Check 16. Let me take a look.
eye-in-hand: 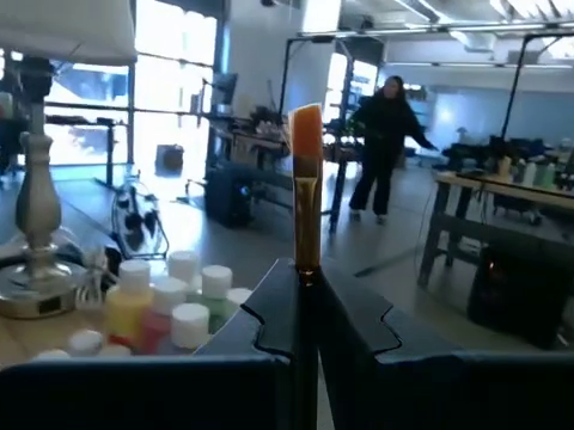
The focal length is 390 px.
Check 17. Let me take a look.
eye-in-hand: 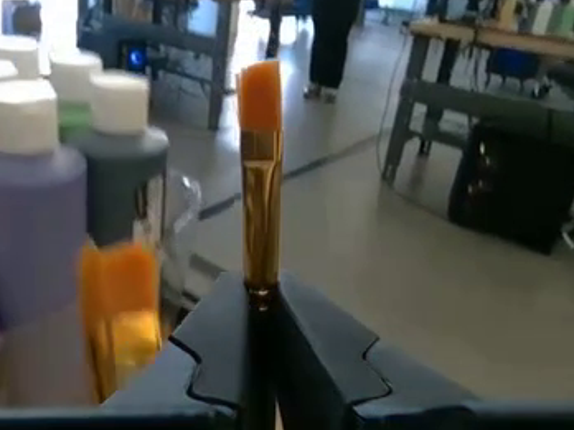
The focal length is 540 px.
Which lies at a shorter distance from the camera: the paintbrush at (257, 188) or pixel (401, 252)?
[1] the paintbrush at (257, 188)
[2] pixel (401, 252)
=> [1] the paintbrush at (257, 188)
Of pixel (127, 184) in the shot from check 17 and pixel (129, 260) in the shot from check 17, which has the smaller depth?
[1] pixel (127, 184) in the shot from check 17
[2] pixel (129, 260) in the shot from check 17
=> [2] pixel (129, 260) in the shot from check 17
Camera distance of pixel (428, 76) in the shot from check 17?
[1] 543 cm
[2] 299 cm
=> [2] 299 cm
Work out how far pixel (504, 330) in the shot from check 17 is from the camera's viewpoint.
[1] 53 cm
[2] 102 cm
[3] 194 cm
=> [3] 194 cm
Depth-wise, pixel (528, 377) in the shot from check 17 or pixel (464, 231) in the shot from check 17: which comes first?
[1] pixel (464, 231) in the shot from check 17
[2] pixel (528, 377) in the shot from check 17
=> [2] pixel (528, 377) in the shot from check 17
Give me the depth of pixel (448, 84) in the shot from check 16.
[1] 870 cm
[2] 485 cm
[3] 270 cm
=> [2] 485 cm
